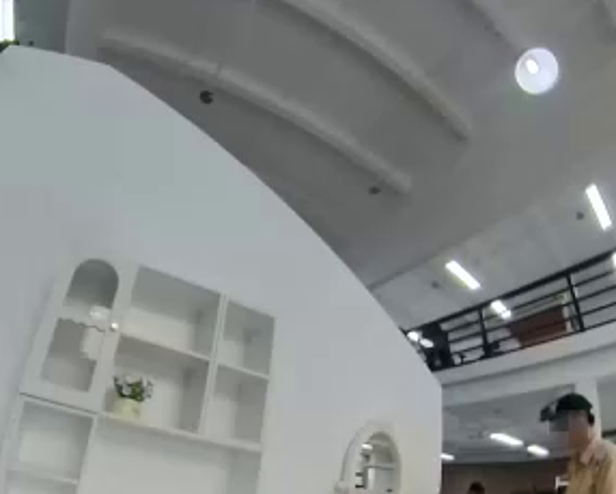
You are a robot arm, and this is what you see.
Question: At what distance from the camera does the spot at pixel <67, 193> appear?
Answer: 1.38 metres

Question: In terms of depth, which comes first from the camera: the spot at pixel <397, 287> or the spot at pixel <210, 145>?
Answer: the spot at pixel <210, 145>

Question: For this image, determine the depth of the spot at pixel <343, 423>.
Answer: 1.83 metres

Question: From the viewpoint of this shot, is the spot at pixel <418, 296> under 3 metres away?
Answer: no

Question: Checking: how far is the spot at pixel <350, 93> from my camera right now?
Answer: 5.13 metres

